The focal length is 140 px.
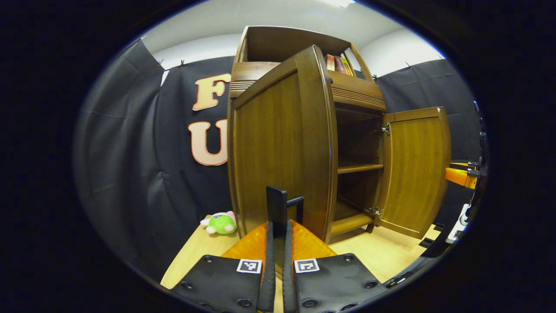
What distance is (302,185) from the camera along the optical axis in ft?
0.51

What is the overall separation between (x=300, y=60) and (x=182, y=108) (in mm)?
961

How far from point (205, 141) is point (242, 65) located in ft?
2.04

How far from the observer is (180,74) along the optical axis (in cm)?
71.0

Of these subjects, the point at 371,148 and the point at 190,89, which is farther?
the point at 190,89

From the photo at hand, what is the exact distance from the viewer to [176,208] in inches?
28.19

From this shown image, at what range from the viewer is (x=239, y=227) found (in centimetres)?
37.2

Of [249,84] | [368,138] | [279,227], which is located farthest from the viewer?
[368,138]

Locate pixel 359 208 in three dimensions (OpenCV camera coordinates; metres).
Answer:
(0.410, 0.279, 0.568)

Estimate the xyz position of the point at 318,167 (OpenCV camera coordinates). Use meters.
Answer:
(0.041, 0.010, 0.136)

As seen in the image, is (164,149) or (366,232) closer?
(366,232)

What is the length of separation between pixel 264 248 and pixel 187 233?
109.0 centimetres

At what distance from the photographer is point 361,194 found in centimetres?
57.2

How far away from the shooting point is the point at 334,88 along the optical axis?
0.36 m

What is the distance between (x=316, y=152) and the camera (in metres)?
0.14

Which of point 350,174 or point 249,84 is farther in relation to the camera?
point 350,174

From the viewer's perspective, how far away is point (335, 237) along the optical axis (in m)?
0.50

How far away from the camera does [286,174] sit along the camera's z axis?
18.2 centimetres

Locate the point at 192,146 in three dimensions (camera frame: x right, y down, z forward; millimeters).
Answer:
(-553, -93, 781)

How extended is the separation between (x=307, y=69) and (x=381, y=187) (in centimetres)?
56.0

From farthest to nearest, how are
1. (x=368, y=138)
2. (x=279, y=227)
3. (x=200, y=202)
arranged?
1. (x=200, y=202)
2. (x=368, y=138)
3. (x=279, y=227)

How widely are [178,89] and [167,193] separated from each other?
0.85m

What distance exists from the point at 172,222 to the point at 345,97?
48.08 inches
